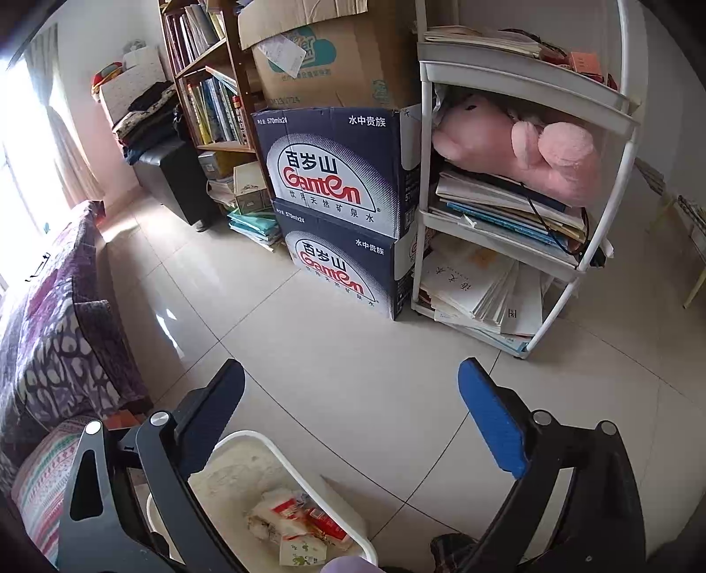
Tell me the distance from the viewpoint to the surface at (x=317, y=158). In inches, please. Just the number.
17.9
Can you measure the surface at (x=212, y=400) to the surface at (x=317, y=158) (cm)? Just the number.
46.6
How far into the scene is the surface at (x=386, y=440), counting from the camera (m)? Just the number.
0.463
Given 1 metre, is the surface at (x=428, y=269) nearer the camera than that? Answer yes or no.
yes
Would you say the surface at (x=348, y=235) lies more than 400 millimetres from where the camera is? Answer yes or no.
yes
